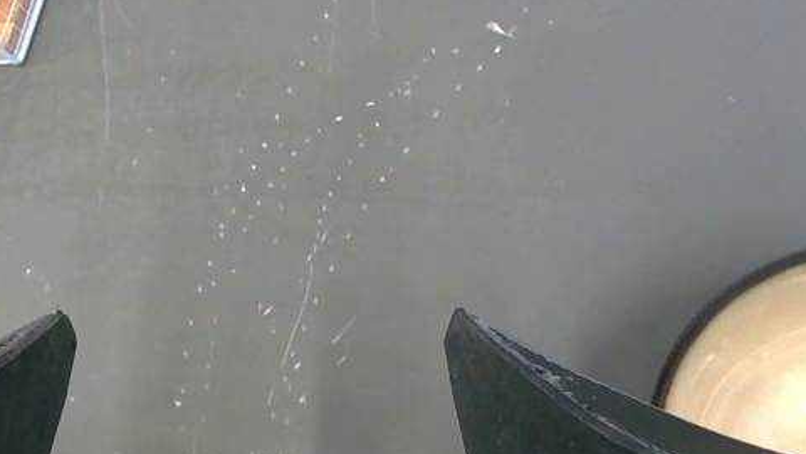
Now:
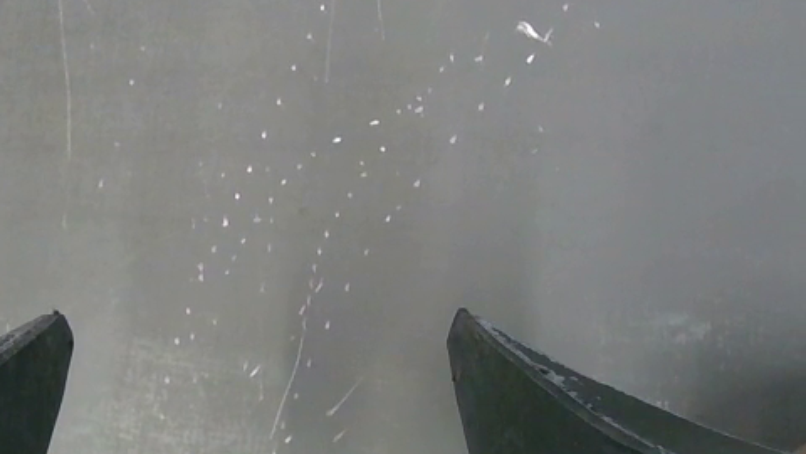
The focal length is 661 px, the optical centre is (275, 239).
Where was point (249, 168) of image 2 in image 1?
[264, 144]
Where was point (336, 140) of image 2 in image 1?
[338, 118]
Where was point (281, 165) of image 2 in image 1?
[291, 141]
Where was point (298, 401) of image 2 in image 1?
[305, 333]
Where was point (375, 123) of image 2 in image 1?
[370, 104]
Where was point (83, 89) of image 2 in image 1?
[120, 86]
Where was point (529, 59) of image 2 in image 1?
[497, 50]
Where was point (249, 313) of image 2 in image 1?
[263, 262]
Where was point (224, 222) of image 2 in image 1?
[242, 189]
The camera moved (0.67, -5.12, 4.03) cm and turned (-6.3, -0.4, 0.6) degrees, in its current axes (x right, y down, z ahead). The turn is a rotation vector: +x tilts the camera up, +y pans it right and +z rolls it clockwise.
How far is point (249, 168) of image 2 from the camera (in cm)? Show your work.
Match in image 1: (264, 144)
Lens distortion: small
With the camera's turn undone = (264, 144) rotated by (6.3, 0.4, -0.6) degrees = (267, 68)
Disparity in y = 68 − 168 = -100 px
Pixels from centre = 68 − 239 = -171 px
Depth = (focal length × move down − pixels from centre × move ahead) ÷ disparity = (661 × (-5.12) − (-171) × 4.03) ÷ (-100) = (-3384.32 − (-689.13)) ÷ (-100) = -2695.19 ÷ (-100) = 27.0 cm
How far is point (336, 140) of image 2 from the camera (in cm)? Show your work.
Match in image 1: (338, 118)
Lens distortion: small
With the camera's turn undone = (338, 118) rotated by (6.3, 0.4, -0.6) degrees = (343, 40)
Disparity in y = 40 − 140 = -100 px
Pixels from centre = 40 − 239 = -199 px
Depth = (focal length × move down − pixels from centre × move ahead) ÷ disparity = (661 × (-5.12) − (-199) × 4.03) ÷ (-100) = (-3384.32 − (-801.97)) ÷ (-100) = -2582.35 ÷ (-100) = 25.8 cm
